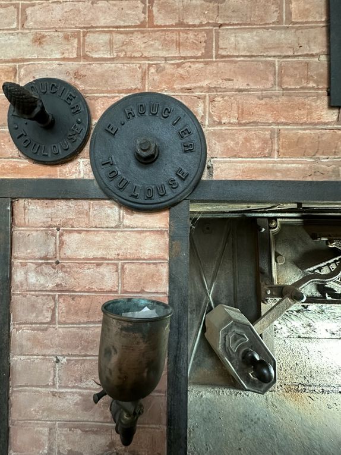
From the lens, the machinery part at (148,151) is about 0.518 meters away.
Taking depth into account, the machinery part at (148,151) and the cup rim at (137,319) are 0.274 meters apart.
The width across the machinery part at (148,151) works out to 0.205 meters.
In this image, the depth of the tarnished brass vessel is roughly 0.432 meters.
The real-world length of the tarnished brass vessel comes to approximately 0.209 meters.
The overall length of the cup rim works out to 0.105 meters.
